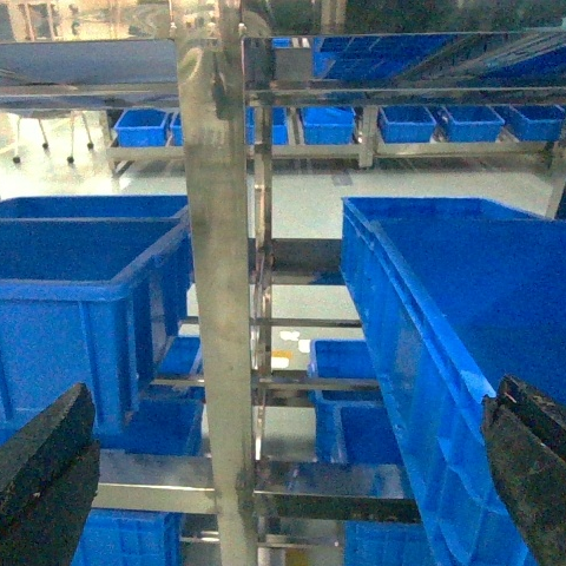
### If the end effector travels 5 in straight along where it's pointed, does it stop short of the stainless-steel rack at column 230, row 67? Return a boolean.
true

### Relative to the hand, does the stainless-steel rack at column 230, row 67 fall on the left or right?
left

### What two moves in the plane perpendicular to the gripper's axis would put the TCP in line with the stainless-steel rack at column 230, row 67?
left: 0.7 in, up: 1.7 in

